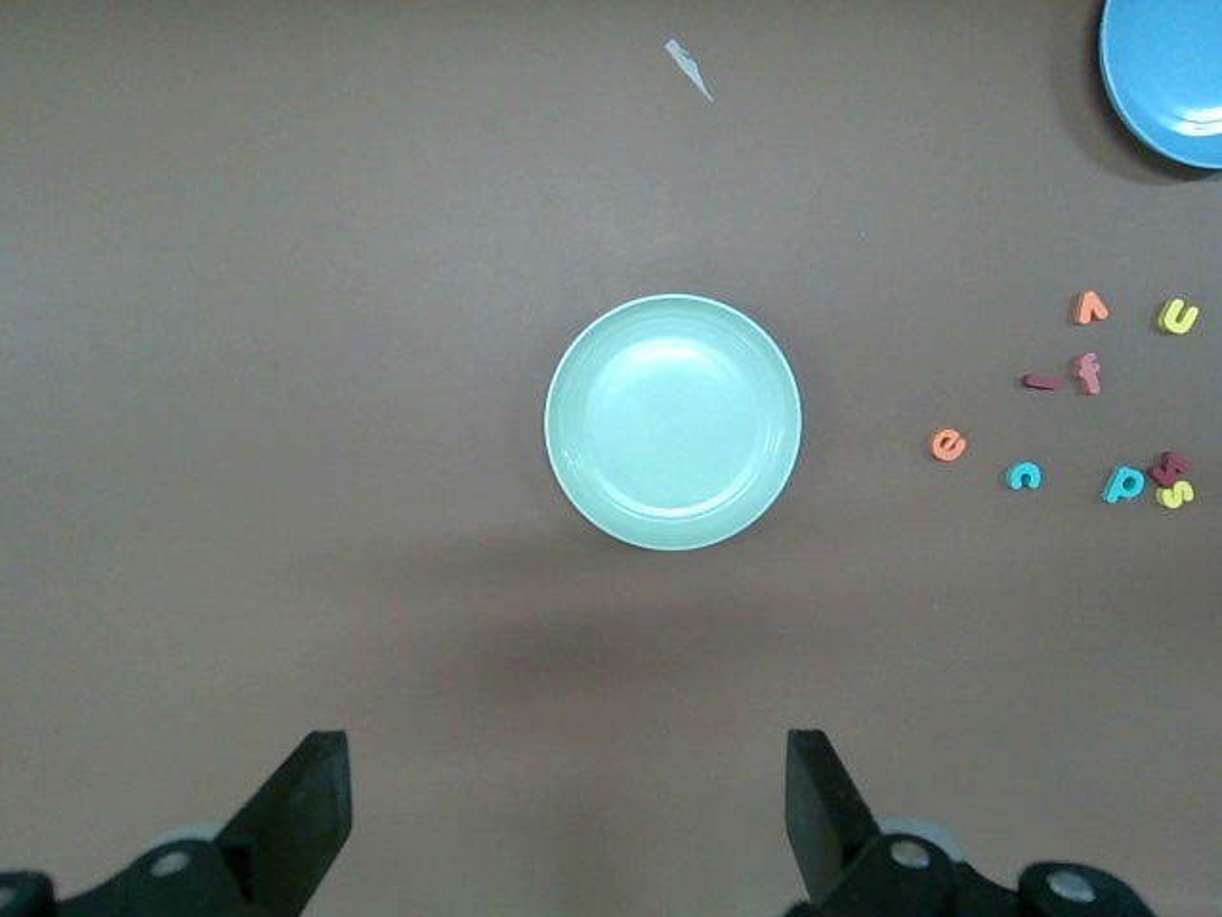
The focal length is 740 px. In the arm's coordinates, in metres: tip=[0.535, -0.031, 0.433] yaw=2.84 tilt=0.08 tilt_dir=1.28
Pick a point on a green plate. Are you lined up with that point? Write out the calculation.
Green plate: at (673, 423)
Where the gripper would land: (603, 456)
Error right in the image: about 0.056 m
Error up in the image: about 0.025 m
Image right, in the arm's axes = (cos(yaw), sin(yaw)) = (cos(2.84), sin(2.84)) = (-0.955, 0.297)
Image up, in the arm's axes = (-sin(yaw), cos(yaw)) = (-0.297, -0.955)
Move = error right * image right + error up * image up = 0.056 * (-0.955, 0.297) + 0.025 * (-0.297, -0.955) = (-0.061, -0.007) m
Goal = tip + move = (0.535, -0.031) + (-0.061, -0.007) = (0.474, -0.038) m
Length of the move = sqrt((-0.061)^2 + (-0.007)^2) = 0.061 m
Lined up (within 0.02 m)? 0.061 >= 0.02, so no
